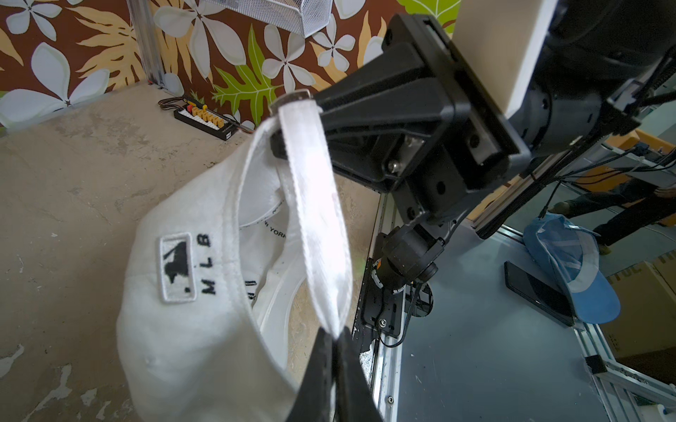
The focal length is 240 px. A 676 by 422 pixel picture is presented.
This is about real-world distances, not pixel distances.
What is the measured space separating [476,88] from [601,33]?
0.216 feet

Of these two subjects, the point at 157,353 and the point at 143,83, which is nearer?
the point at 157,353

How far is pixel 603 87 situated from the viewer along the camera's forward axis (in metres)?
0.143

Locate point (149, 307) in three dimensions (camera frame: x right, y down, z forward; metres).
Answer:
(-0.084, 0.042, 0.106)

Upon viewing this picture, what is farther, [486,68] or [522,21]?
[486,68]

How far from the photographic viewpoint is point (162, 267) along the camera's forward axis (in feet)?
0.341

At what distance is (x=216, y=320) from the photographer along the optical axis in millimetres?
102

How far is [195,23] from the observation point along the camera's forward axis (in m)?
0.586

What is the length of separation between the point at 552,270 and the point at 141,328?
833 millimetres

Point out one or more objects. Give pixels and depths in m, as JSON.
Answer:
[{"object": "strap", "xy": [314, 204], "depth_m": 0.086}, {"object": "metal buckle", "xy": [292, 97], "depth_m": 0.103}]

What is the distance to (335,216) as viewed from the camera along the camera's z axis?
87mm

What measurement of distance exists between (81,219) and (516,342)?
813mm

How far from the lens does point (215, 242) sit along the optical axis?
0.103m

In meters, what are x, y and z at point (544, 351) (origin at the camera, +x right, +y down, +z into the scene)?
(0.428, 0.277, 0.484)

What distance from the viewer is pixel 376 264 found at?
18.57 inches

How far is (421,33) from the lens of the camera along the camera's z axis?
12.2 centimetres

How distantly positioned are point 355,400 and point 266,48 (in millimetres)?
672

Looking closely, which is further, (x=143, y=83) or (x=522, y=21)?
(x=143, y=83)
